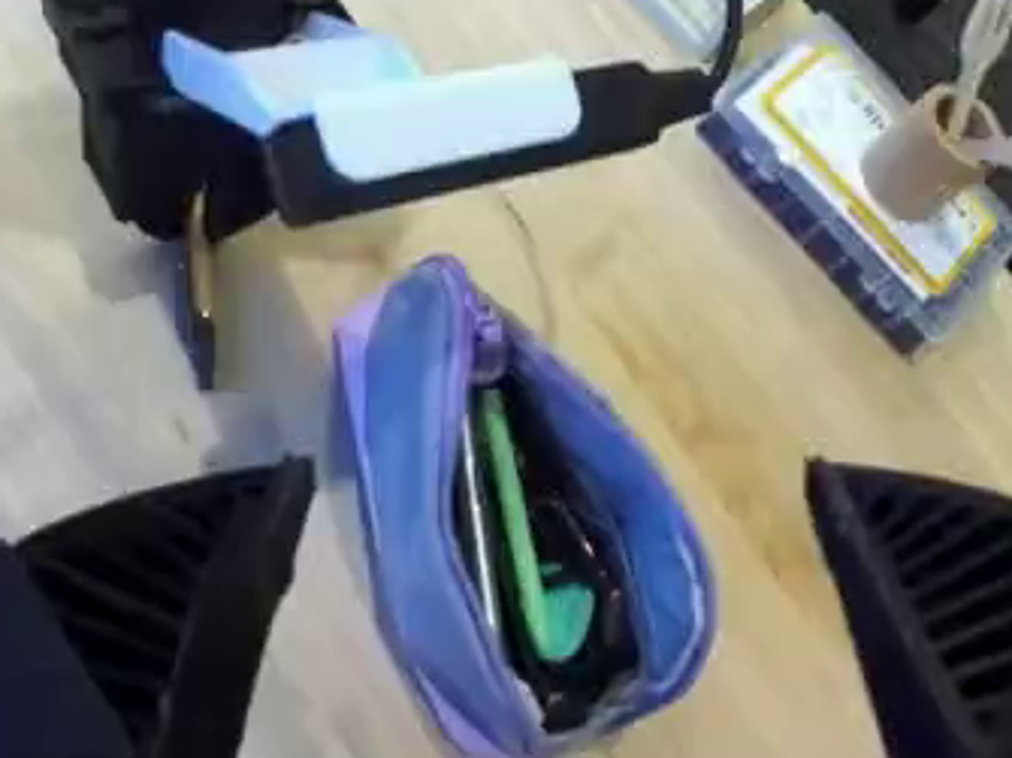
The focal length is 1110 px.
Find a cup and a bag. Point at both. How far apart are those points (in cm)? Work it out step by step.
Cup: at (916, 164), depth ≈ 63.2 cm
Bag: at (433, 351), depth ≈ 43.1 cm
Offset in the image plane ≈ 27.9 cm
Depth offset = 63.2 - 43.1 = 20.1 cm
Straight-line distance = √(offset in the image plane² + depth offset²) = √(27.9² + 20.1²) = 34.4 cm
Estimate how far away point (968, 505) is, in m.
0.146
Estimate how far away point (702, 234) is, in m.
0.637
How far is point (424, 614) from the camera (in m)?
0.425
